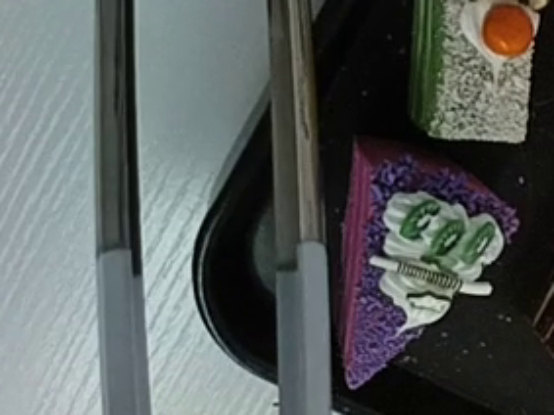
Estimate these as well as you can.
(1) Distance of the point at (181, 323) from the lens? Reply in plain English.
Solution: I'd estimate 0.227m.
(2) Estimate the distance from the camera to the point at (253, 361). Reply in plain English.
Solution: 0.205m, roughly.
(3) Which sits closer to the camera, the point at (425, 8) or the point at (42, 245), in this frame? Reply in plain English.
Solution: The closer one is the point at (425, 8).
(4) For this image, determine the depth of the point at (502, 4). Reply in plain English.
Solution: 0.158m, roughly.
